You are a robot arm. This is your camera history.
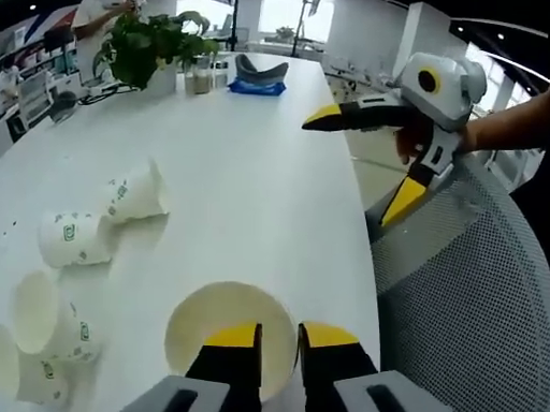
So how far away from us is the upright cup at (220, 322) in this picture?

11.3 cm

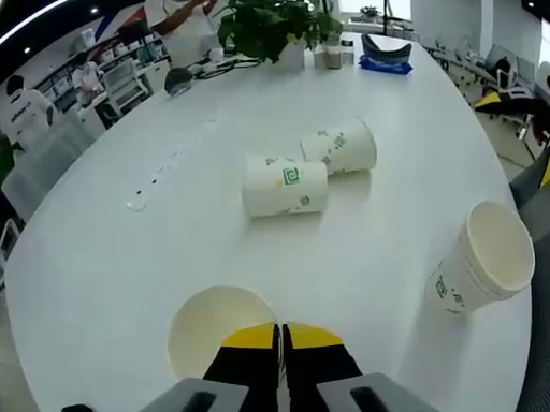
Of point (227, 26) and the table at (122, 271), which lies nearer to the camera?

the table at (122, 271)

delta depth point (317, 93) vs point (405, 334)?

33.2 cm

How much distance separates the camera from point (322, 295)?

19.7 cm

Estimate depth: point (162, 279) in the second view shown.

23.4 cm

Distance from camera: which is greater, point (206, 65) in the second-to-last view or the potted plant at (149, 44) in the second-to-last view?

point (206, 65) in the second-to-last view

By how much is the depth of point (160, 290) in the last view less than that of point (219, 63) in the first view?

41.2 cm

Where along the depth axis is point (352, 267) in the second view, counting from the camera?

20.9 cm

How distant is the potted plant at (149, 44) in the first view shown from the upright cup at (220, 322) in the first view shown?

65.6 cm

